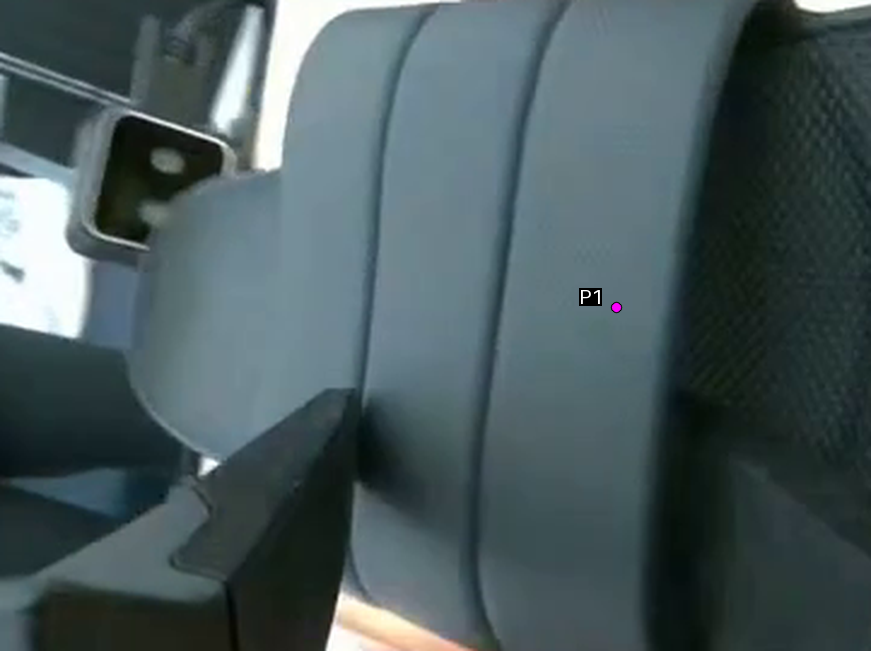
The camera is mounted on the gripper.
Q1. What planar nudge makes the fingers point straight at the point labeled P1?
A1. 1.0 centimetres to the right and 2.4 centimetres up, then it's aligned.

